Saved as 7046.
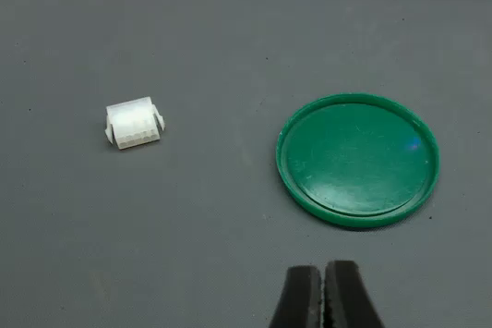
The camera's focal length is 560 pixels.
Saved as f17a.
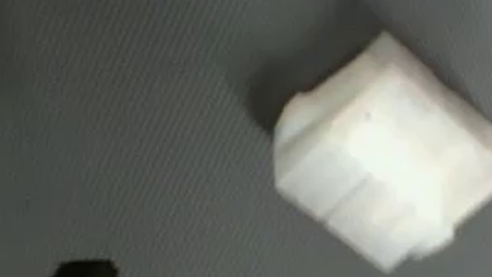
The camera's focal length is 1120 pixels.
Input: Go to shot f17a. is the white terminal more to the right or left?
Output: Right.
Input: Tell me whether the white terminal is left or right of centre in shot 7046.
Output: Left.
